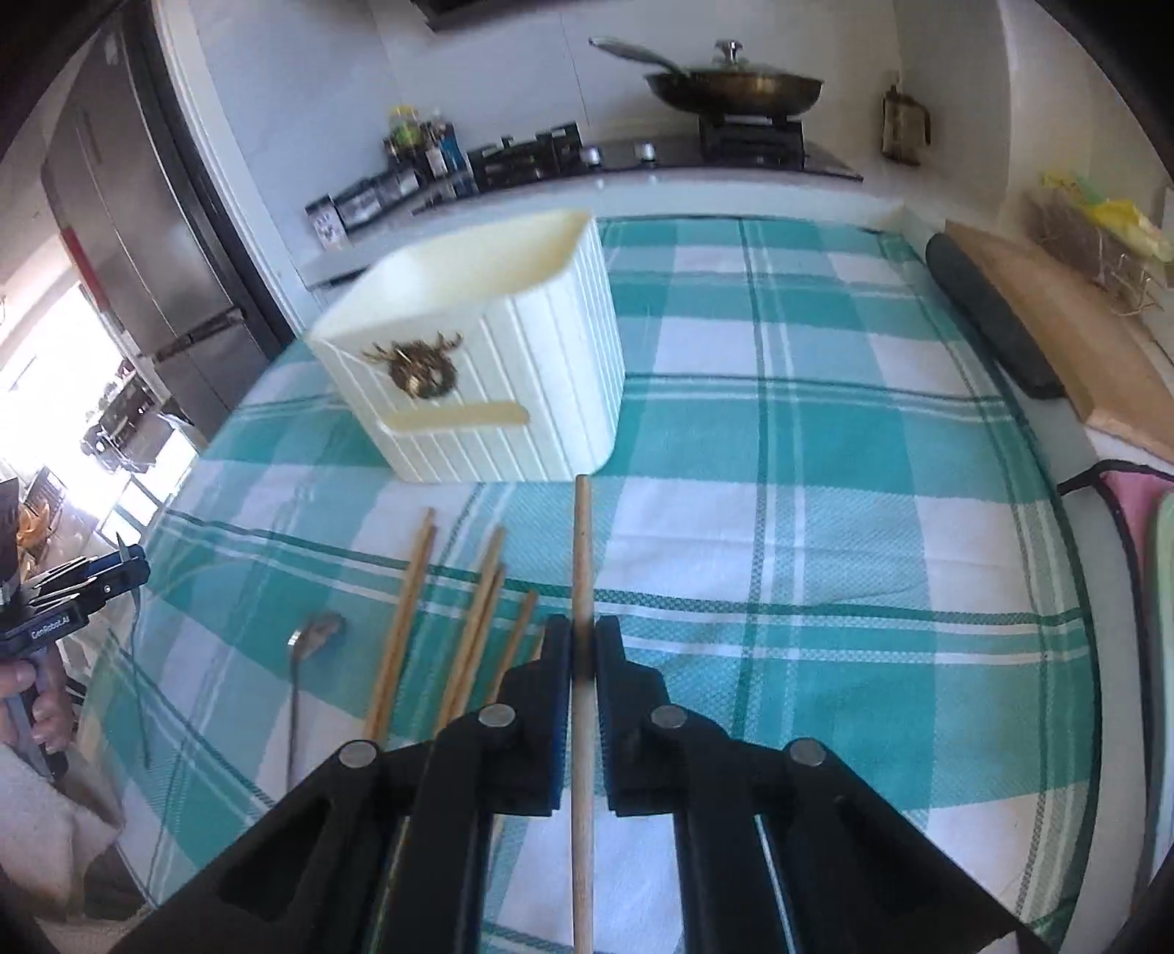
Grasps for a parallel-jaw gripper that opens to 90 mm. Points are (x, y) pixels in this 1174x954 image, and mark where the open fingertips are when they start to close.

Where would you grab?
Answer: [[293, 622], [328, 671]]

